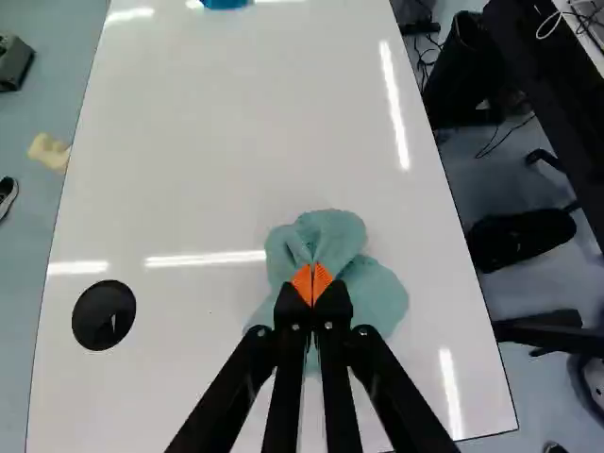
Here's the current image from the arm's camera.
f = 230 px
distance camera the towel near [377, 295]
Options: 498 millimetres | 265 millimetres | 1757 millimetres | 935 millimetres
265 millimetres
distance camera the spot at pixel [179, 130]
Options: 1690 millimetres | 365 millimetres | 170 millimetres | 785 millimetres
365 millimetres
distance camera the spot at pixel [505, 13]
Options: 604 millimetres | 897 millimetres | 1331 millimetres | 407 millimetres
604 millimetres
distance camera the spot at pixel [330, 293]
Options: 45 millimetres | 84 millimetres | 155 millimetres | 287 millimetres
155 millimetres
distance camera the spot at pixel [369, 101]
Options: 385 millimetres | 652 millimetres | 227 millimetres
385 millimetres
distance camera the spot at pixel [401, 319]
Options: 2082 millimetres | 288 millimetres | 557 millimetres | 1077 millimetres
288 millimetres
